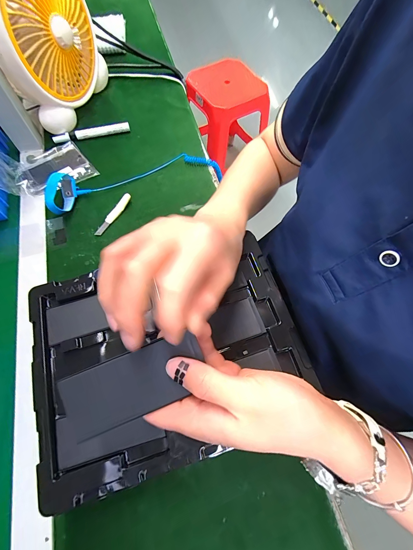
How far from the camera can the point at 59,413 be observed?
0.25 m

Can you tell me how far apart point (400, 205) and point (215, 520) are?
0.35m

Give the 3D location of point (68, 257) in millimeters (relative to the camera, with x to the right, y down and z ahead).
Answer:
(-209, -26, 390)

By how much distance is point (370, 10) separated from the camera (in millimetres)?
186

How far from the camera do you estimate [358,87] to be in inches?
7.88

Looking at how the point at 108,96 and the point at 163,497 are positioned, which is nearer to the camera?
the point at 163,497

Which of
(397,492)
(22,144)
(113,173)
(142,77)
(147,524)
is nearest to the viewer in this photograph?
(397,492)

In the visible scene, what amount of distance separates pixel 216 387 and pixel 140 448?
138 millimetres

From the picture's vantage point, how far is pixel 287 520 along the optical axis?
0.916 ft

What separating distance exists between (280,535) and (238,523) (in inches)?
1.80

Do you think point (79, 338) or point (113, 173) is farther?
point (113, 173)

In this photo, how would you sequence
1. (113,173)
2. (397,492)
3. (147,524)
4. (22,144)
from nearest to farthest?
(397,492) < (147,524) < (113,173) < (22,144)

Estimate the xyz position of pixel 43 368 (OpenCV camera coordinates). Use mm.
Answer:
(-169, 97, 267)

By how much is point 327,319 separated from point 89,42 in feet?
2.08

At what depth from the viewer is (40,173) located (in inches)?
17.48

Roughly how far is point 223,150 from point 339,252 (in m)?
1.03

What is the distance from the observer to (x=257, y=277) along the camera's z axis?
303 millimetres

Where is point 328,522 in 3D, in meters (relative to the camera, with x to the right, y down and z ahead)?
(0.132, 0.268, 0.277)

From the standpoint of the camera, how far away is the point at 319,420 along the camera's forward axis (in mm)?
159

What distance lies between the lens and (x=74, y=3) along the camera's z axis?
43.5cm

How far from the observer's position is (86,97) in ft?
1.66

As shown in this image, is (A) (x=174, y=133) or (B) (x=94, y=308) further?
(A) (x=174, y=133)

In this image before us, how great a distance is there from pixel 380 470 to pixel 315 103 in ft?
1.03
